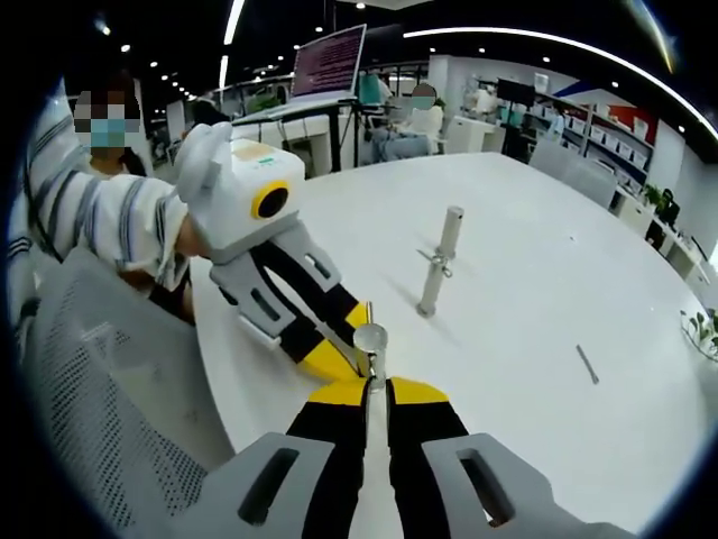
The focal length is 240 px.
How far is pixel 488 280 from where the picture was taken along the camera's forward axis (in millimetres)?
260

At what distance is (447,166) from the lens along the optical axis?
60.1 cm

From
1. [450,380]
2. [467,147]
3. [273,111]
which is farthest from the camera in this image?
[467,147]

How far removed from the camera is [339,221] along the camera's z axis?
35.0 centimetres

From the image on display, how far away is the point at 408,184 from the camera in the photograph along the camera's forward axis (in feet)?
1.55

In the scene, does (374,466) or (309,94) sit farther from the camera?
(309,94)

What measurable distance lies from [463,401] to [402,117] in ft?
8.98

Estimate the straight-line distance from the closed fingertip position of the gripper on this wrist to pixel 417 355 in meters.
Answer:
0.07

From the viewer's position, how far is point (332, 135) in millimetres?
731

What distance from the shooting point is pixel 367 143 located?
1951 millimetres

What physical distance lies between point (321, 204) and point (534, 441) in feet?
1.41

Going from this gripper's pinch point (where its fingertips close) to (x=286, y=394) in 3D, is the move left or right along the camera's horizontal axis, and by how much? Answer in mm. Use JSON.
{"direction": "left", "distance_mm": 70}

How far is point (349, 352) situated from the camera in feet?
0.63

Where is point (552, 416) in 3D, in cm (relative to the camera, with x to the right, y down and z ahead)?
(15.7, 12.2, 13.2)

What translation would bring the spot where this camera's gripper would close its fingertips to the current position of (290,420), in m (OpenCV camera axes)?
(-0.064, 0.046, 0.019)

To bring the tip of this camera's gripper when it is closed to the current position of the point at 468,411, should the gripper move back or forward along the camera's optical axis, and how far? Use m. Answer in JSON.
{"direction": "forward", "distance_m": 0.025}

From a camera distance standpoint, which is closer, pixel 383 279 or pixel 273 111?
pixel 383 279

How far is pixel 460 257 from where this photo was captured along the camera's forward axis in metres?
0.29

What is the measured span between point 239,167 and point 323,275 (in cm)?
9.8

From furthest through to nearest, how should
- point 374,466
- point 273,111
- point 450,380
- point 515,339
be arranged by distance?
point 273,111
point 515,339
point 450,380
point 374,466

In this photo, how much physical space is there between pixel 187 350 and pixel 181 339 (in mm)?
14

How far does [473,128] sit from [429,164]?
2912mm

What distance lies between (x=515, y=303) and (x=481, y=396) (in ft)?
0.40

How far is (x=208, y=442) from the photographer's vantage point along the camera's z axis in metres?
0.12

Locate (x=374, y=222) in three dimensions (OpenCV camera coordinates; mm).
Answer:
(5, -77, 347)

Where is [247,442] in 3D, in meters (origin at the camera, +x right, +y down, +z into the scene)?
(-0.091, 0.124, 0.125)

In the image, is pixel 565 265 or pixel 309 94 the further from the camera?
pixel 309 94
